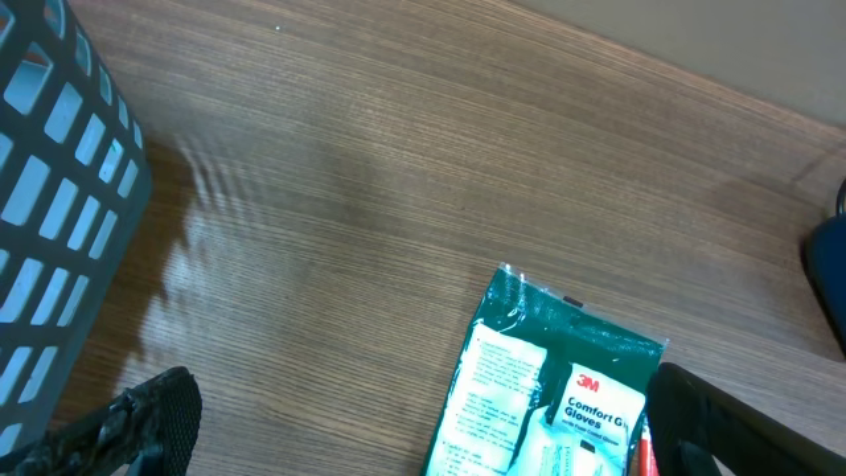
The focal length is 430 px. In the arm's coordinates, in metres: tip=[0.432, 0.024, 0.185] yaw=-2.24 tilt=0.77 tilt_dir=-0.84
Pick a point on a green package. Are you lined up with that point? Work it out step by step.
Green package: pixel (542, 414)
Where the gripper would land if lowered vertically: (372, 377)
Error right in the picture: about 0.111 m
Error up in the picture: about -0.023 m
Picture right, in the arm's axes = (cos(yaw), sin(yaw)) = (cos(-2.24), sin(-2.24)) = (-0.620, -0.784)
Picture up, in the arm's axes = (-sin(yaw), cos(yaw)) = (0.784, -0.620)
Move = error right * picture right + error up * picture up = 0.111 * (-0.620, -0.784) + (-0.023) * (0.784, -0.620) = (-0.087, -0.073) m
Goal = tip + move = (0.432, 0.024) + (-0.087, -0.073) = (0.345, -0.049) m
Length of the move = sqrt((-0.087)^2 + (-0.073)^2) = 0.114 m
Lined up (within 0.02 m)? 0.114 >= 0.02, so no
